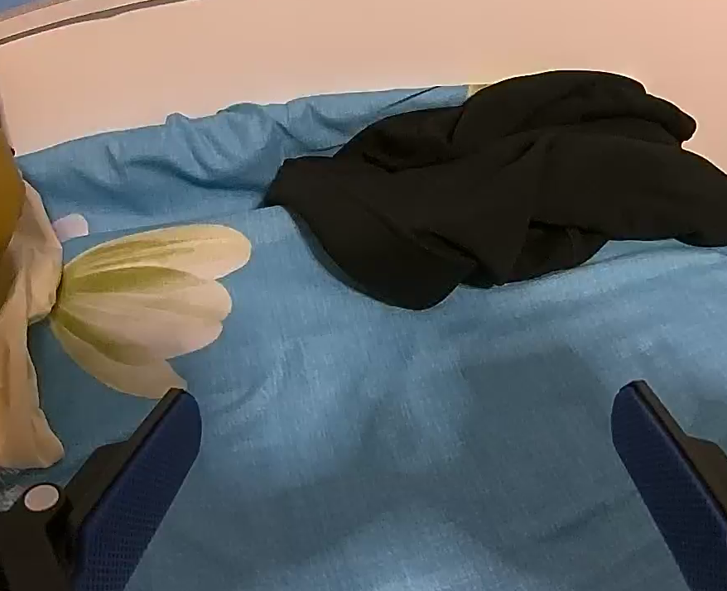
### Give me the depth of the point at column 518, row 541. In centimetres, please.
approx. 18.1 centimetres

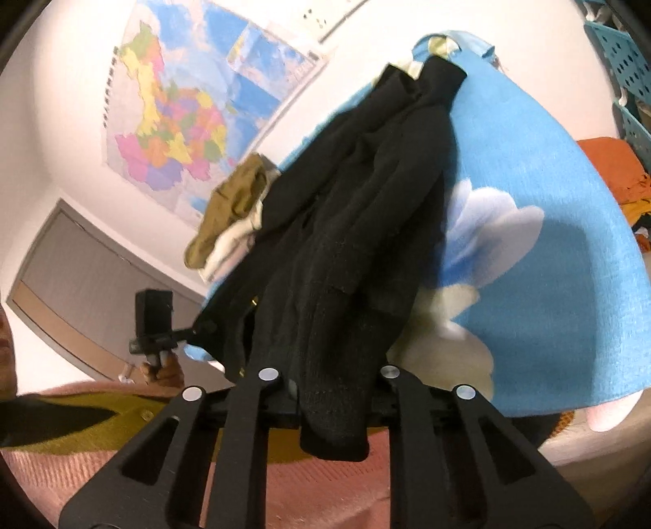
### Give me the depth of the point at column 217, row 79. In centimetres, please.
approx. 45.6 centimetres

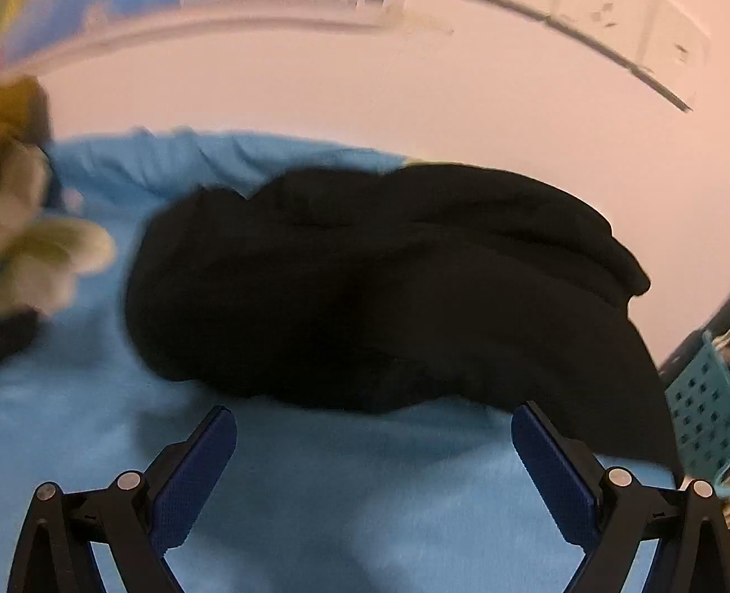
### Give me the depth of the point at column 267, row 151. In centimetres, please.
approx. 26.5 centimetres

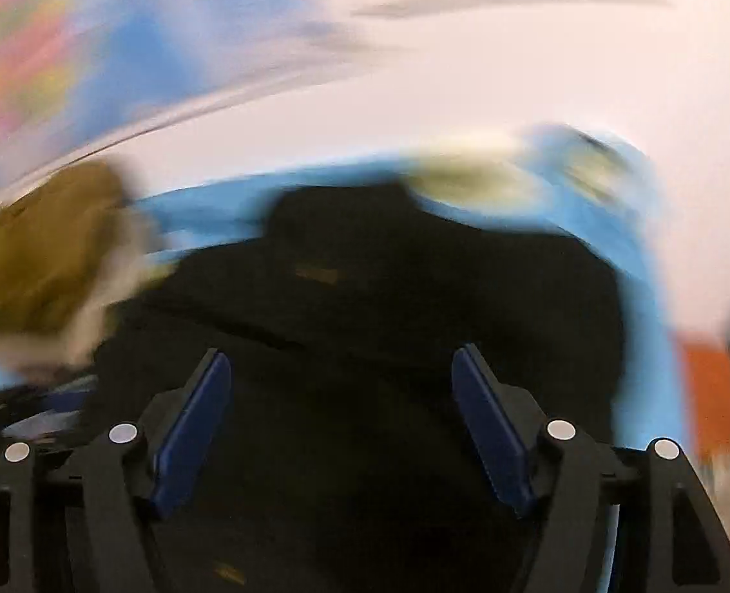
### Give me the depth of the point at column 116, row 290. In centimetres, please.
approx. 41.2 centimetres

